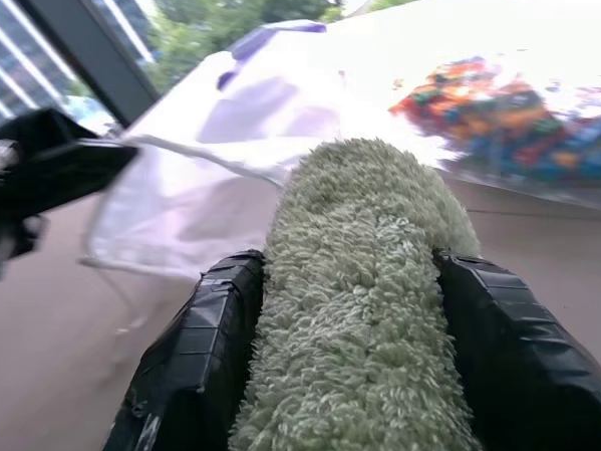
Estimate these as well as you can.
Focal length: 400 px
- What's the depth of the towel at pixel column 363, row 288 in this frame (mm)? Roughly is fine. Number only.
= 74
- does the spot at column 353, row 240 sit closer to the lens than the spot at column 357, row 148 does
= yes
- Say the depth of the spot at column 454, row 378. I need it in mm. Roughly is fine. Number only.
= 66
- Find the distance between the spot at column 309, row 187 and the camera. I need it in mm. Roughly is fine. Number only.
= 105
